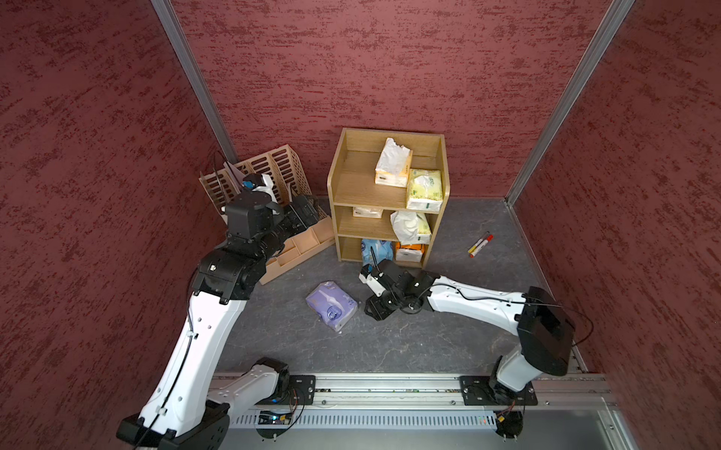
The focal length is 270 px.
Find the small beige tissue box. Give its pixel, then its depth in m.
(369, 212), 0.907 m
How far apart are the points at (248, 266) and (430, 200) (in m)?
0.481
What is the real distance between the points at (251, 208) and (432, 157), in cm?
65.6
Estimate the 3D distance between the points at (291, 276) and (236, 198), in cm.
59.7
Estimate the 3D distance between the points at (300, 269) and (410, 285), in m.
0.517
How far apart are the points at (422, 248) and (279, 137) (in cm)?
67.8
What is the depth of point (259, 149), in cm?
107.4
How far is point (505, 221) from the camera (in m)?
1.178
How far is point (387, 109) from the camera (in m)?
0.941
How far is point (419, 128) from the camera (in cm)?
100.1
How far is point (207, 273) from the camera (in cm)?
40.6
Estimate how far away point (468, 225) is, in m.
1.147
